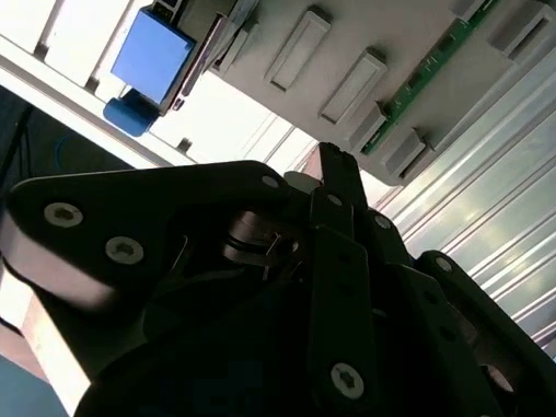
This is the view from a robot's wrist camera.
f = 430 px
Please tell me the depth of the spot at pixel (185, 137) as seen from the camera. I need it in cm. 34.3
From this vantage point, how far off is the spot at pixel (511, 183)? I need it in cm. 34.2
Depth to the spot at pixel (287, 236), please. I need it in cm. 11.1
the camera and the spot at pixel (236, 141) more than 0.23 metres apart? Yes.
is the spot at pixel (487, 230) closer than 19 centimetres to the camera No.
